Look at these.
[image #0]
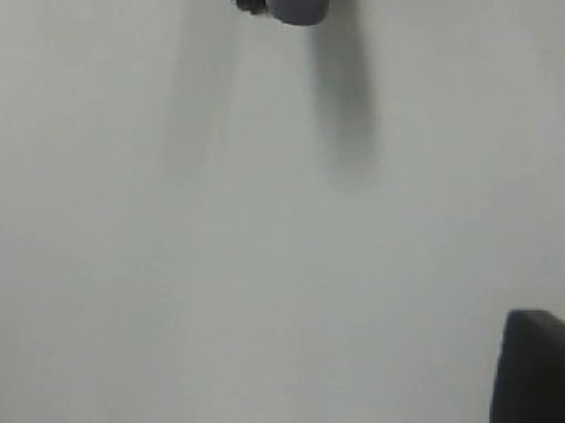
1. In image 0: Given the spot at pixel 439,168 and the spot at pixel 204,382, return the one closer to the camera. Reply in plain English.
Looks like the spot at pixel 204,382.
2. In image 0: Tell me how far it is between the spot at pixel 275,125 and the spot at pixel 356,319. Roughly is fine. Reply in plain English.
Roughly 12cm.
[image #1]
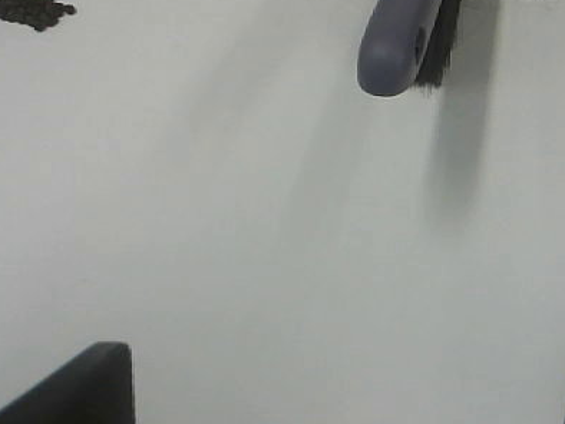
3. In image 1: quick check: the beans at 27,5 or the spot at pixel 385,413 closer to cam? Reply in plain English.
The spot at pixel 385,413, I think.
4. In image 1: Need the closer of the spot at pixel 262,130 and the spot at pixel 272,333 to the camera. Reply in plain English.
The spot at pixel 272,333, it seems.
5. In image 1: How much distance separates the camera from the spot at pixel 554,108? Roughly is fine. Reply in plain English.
Its depth is about 46cm.
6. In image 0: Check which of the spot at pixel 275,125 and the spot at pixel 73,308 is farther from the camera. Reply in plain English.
The spot at pixel 275,125.
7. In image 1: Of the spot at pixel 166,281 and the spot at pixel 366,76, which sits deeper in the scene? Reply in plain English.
The spot at pixel 166,281 is more distant.
